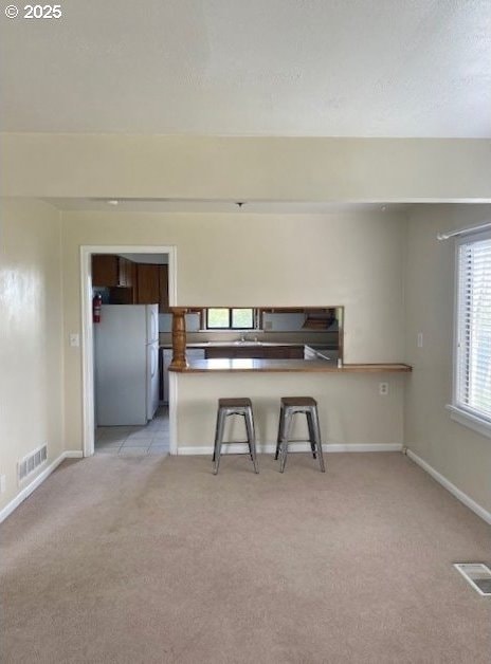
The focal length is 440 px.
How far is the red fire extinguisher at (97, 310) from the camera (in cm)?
506.6
